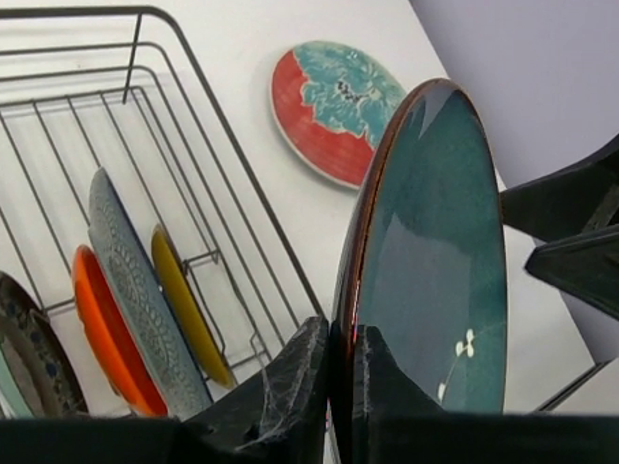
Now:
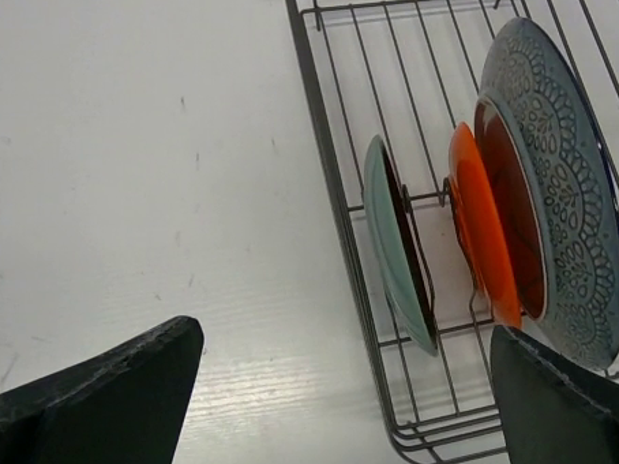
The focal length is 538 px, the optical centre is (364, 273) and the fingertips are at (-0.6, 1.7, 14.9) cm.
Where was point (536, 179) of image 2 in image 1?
[131, 319]
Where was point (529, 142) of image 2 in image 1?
[120, 289]
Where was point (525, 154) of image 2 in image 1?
[119, 299]
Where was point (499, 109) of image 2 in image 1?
[97, 256]
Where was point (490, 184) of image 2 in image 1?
[102, 318]
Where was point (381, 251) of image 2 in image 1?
out of view
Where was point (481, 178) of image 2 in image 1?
[96, 312]
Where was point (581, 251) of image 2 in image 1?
[173, 375]
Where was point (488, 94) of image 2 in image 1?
[91, 235]
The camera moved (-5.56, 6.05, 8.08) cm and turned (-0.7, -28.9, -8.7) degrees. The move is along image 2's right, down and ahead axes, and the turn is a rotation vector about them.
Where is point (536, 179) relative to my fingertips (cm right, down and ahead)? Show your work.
In image 1: (131, 319)
Lens distortion: small
With the camera's turn undone = (131, 319) rotated by (0.7, 28.9, 8.7) degrees = (411, 296)
Parallax in x = 411 - 536 = -125 px
Pixels from centre = 411 - 364 = 47 px
Depth = (focal length × move right - pixels from centre × move ahead) / parallax = (538 × (-5.56) - 47 × 8.08) / (-125) = (-2991.28 - 379.76) / (-125) = -3371.04 / (-125) = 27.0 cm
Right of the camera = (x - centre x) × depth / focal length = (536 - 364) × 27.0 / 538 = 8.6 cm
Down from the camera = (y - centre y) × depth / focal length = (179 - 273) × 27.0 / 538 = -4.7 cm
Offset = (right, down, depth) - fingertips = (8.6, -4.7, 27.0) - (-0.6, 1.7, 14.9) = (9.2, -6.4, 12.1) cm
Between the fingers? no
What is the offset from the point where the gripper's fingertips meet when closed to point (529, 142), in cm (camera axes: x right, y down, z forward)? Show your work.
In image 1: (120, 289)
Lens distortion: small
With the camera's turn undone = (120, 289) rotated by (0.7, 28.9, 8.7) degrees = (406, 267)
Parallax in y = 267 - 142 = 125 px
Pixels from centre = 267 - 273 = -6 px
Depth = (focal length × move down - pixels from centre × move ahead) / parallax = (538 × 6.05 - (-6) × 8.08) / 125 = (3254.9 - (-48.48)) / 125 = 3303.38 / 125 = 26.4 cm
Right of the camera = (x - centre x) × depth / focal length = (529 - 364) × 26.4 / 538 = 8.1 cm
Down from the camera = (y - centre y) × depth / focal length = (142 - 273) × 26.4 / 538 = -6.4 cm
Offset = (right, down, depth) - fingertips = (8.1, -6.4, 26.4) - (-0.6, 1.7, 14.9) = (8.7, -8.1, 11.5) cm
Between the fingers? no
